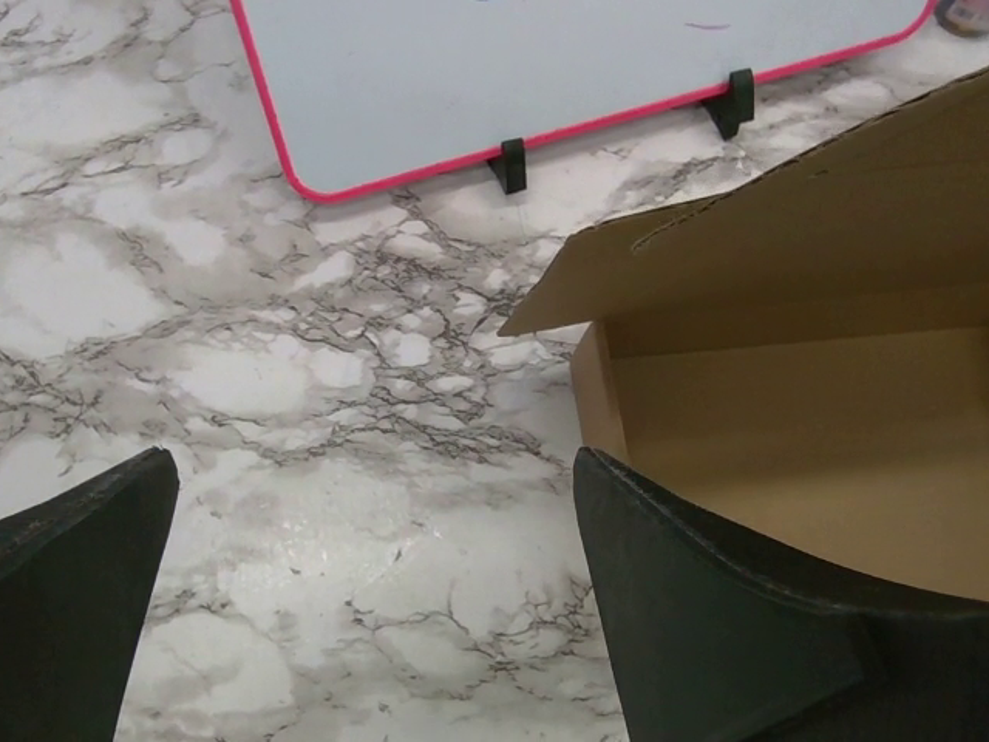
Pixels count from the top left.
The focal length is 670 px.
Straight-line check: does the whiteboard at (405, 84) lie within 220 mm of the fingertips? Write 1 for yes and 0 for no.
0

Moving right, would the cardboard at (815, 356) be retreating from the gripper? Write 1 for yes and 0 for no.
1

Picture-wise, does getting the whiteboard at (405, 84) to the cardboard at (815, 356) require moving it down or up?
down

